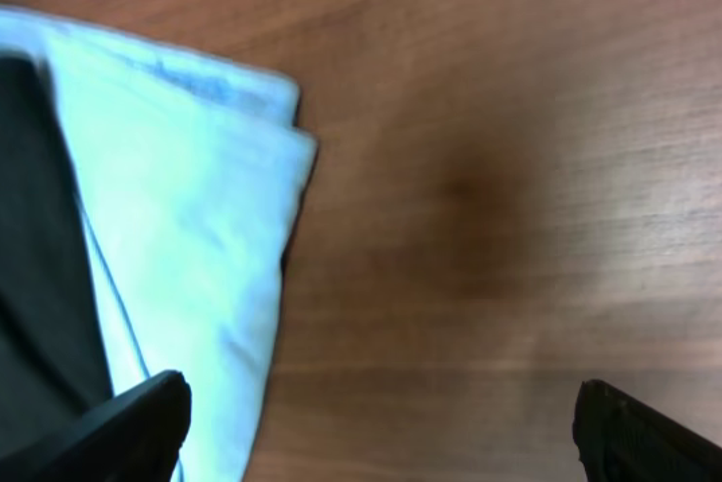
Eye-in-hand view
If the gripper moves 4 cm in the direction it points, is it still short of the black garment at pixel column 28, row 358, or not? yes
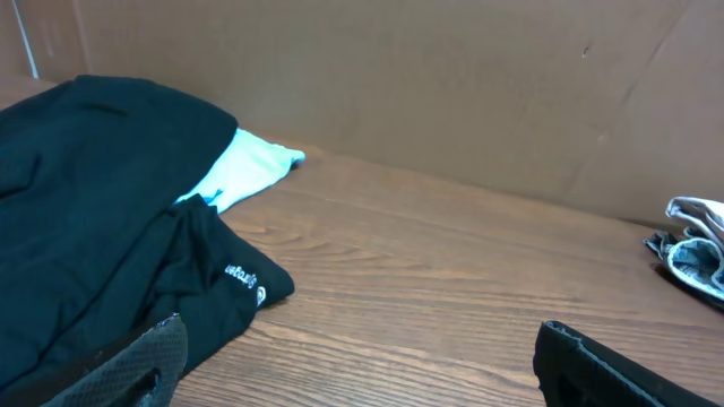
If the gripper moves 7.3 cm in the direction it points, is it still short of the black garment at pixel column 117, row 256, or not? yes
